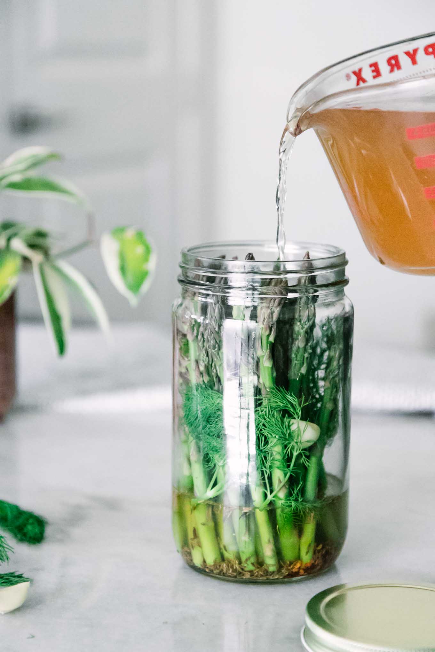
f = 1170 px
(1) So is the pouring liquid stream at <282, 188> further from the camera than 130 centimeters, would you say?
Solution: No
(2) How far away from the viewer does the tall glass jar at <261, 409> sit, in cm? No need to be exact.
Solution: Around 59 centimeters
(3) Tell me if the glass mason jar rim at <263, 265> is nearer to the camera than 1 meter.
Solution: Yes
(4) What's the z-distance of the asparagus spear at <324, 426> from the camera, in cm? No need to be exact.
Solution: Around 60 centimeters
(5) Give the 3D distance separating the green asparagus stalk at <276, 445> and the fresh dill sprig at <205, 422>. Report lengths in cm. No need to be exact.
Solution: Around 4 centimeters
